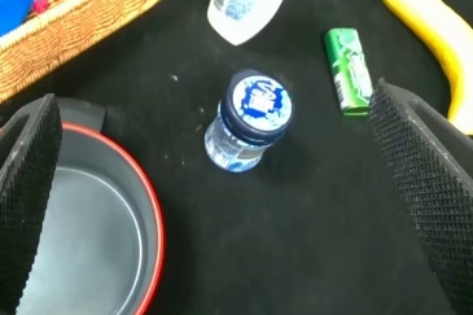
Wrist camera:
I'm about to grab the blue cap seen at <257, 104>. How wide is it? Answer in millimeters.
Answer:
45 mm
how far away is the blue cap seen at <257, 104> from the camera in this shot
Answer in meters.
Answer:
0.274 m
